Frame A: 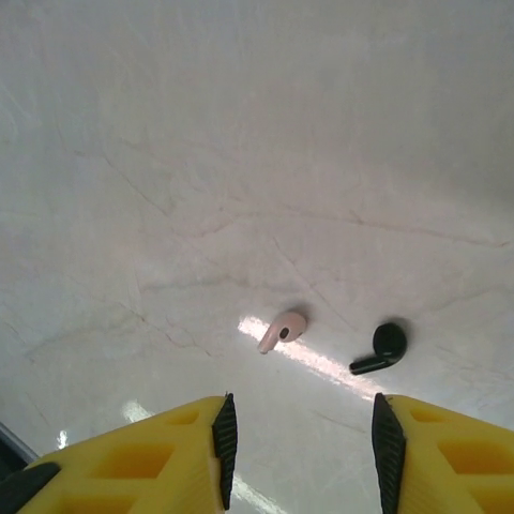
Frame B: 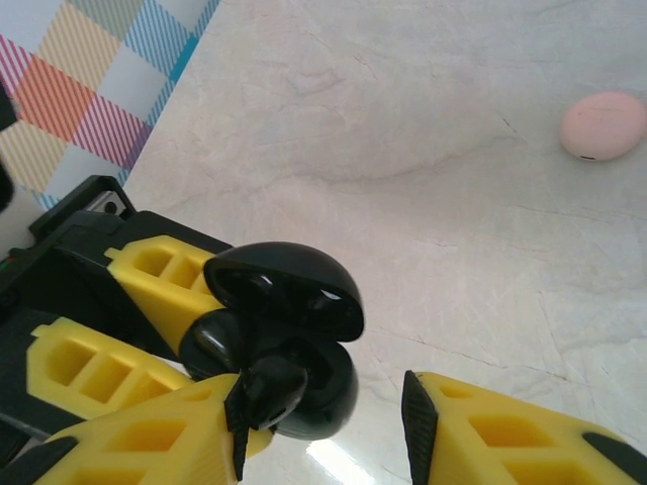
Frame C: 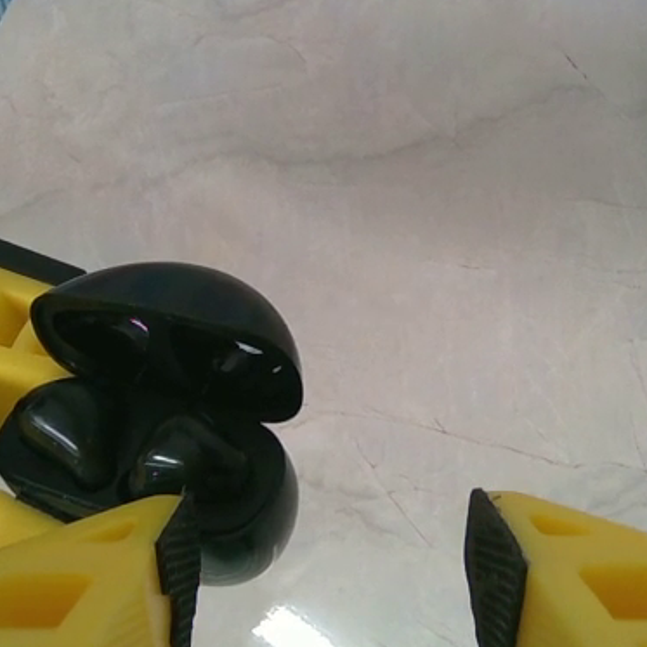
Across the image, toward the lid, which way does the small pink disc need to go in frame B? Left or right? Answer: left
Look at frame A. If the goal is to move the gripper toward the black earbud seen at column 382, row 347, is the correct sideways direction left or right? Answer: right
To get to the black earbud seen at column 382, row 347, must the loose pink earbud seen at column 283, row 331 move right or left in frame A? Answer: right
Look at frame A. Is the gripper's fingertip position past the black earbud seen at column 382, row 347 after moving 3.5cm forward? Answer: no
